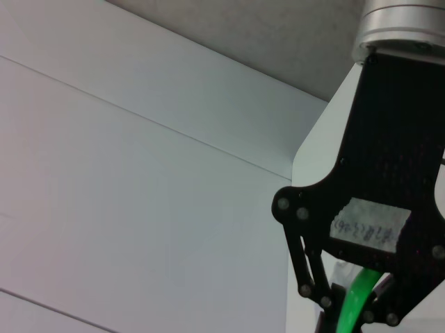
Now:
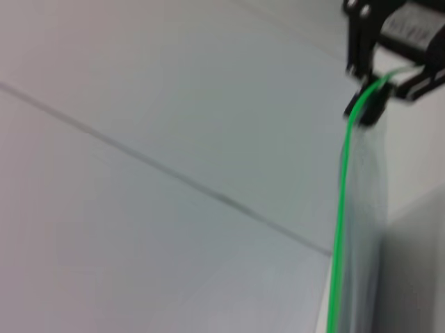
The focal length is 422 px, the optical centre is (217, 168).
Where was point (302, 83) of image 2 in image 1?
[221, 200]
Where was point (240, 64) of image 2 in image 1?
[155, 190]
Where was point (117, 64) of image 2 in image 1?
[17, 209]
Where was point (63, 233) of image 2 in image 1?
out of view
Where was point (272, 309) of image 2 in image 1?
out of view
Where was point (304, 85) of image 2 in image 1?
[223, 202]
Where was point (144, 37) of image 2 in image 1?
[48, 175]
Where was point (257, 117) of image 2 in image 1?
[179, 243]
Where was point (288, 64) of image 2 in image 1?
[205, 183]
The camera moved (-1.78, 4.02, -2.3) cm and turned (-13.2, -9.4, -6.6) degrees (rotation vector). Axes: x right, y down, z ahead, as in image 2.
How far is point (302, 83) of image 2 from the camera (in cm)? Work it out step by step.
Match in image 1: (221, 200)
Lens distortion: small
With the camera's turn undone = (221, 200) rotated by (13.2, 9.4, 6.6) degrees = (293, 106)
Shift in y = 106 - 83 = 23 px
Pixels from centre = 106 - 168 = -62 px
Depth = (focal length · move down - pixels from centre · move ahead) / shift = (422 · 4.02 - (-62) · (-2.3)) / 23 = (1696.44 - 142.6) / 23 = 1553.84 / 23 = 67.6 cm
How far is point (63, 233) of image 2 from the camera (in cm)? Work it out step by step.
Match in image 1: out of view, so can't triangulate
Depth ≈ 43.5 cm
